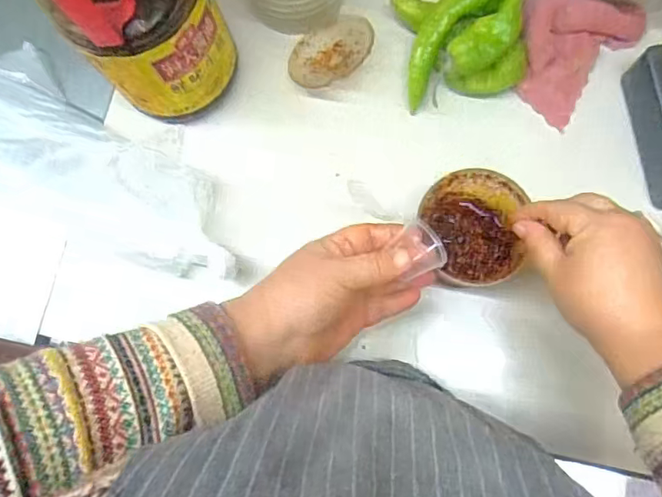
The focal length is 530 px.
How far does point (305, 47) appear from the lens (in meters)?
0.50

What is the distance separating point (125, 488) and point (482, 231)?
342mm

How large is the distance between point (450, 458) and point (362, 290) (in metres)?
0.13

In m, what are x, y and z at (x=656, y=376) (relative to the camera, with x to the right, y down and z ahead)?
(0.174, 0.069, 0.279)

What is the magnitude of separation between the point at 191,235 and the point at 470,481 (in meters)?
0.30

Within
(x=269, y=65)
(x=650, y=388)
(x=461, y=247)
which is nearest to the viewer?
(x=650, y=388)

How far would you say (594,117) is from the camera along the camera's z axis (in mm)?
471

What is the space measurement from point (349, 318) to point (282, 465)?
0.16m

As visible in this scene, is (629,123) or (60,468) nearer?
(60,468)

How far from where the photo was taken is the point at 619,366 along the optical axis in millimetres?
298

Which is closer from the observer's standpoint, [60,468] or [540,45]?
[60,468]

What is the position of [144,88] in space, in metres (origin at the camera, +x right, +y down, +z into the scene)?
(-0.147, -0.127, 0.429)

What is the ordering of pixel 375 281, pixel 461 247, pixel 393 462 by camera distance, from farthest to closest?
pixel 461 247 > pixel 375 281 > pixel 393 462

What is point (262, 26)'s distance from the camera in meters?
0.51

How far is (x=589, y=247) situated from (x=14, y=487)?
31.8 centimetres

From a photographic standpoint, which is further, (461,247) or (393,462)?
(461,247)

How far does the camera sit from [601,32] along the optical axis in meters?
0.47

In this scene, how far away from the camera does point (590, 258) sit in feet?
1.02

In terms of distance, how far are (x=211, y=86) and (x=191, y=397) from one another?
0.28 m

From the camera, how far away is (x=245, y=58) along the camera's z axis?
505 mm

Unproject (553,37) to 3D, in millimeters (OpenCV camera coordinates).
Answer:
(196, -185, 461)

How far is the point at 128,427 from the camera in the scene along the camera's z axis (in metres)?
0.27

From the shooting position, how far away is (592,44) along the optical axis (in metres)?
0.47
